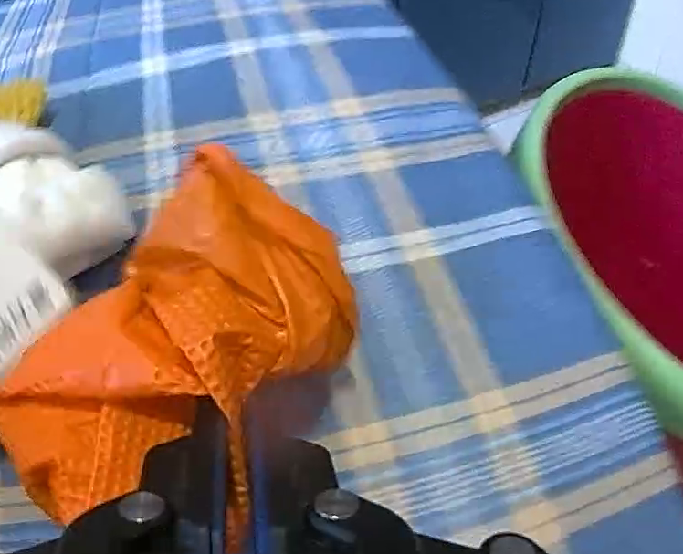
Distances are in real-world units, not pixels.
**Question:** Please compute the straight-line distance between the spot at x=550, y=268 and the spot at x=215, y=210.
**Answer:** 12.6 centimetres

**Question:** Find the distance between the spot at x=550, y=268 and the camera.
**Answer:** 19.7 centimetres

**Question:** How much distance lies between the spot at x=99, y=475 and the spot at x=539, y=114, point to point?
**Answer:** 26.2 centimetres

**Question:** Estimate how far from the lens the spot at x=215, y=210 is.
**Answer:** 13.4 centimetres

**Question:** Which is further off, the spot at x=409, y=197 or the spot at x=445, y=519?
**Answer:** the spot at x=409, y=197

